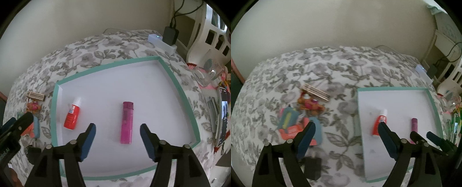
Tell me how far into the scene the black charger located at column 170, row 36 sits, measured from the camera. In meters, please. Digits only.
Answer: 0.189
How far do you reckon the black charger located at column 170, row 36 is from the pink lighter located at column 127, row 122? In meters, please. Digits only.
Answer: 0.297
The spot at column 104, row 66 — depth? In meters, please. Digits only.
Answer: 0.199
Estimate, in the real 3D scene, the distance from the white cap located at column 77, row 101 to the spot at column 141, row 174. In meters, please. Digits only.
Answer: 0.200
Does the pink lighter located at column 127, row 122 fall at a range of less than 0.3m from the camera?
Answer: Yes
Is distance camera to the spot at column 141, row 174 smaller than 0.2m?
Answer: Yes
